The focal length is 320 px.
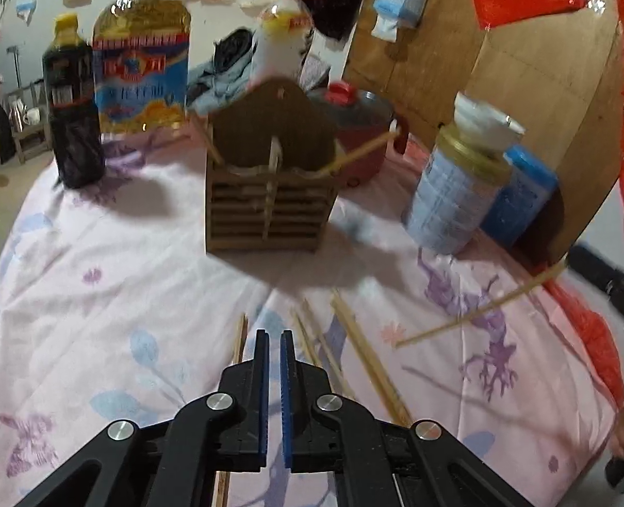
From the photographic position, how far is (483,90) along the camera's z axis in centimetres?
62.4

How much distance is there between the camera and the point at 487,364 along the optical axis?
0.355m

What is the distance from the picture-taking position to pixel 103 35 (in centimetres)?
31.4

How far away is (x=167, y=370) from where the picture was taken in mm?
254

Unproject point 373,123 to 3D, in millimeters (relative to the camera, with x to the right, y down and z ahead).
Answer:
(94, -190, 432)

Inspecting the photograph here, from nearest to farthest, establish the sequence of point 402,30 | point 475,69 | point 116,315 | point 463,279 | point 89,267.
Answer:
point 116,315 → point 89,267 → point 463,279 → point 475,69 → point 402,30

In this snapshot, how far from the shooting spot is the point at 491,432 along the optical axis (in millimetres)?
285

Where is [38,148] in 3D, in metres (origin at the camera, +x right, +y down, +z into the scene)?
(-1.855, -0.759, 1.495)

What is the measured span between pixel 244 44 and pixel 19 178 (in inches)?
64.75

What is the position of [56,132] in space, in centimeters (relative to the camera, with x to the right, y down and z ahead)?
(-34.9, -17.4, 31.2)

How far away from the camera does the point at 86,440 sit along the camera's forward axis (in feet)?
0.593

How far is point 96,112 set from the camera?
13.66 inches

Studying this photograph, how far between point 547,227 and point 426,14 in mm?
699

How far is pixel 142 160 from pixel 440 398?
543 millimetres

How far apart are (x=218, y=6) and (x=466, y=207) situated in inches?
92.59

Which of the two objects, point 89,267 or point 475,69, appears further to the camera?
point 475,69

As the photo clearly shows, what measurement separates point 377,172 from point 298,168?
0.730 feet

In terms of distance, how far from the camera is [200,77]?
3.223ft

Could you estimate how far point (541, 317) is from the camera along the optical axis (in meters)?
0.426

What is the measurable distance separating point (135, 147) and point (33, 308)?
1.059 ft

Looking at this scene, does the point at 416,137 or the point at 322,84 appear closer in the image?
the point at 416,137

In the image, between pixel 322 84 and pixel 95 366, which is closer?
pixel 95 366

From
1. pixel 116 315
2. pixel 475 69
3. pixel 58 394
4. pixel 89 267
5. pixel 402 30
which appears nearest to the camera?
pixel 58 394
